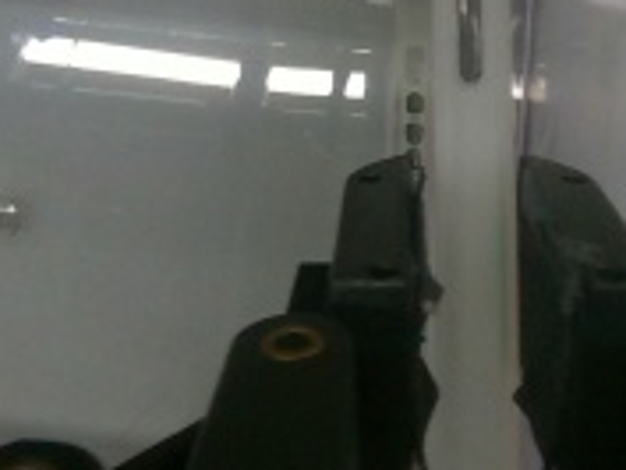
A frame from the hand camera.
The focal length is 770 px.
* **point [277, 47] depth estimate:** 7 inches
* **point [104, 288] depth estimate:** 7 inches
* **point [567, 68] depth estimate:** 7 inches
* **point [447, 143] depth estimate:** 3 inches
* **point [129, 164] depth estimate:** 7 inches
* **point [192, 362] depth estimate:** 7 inches
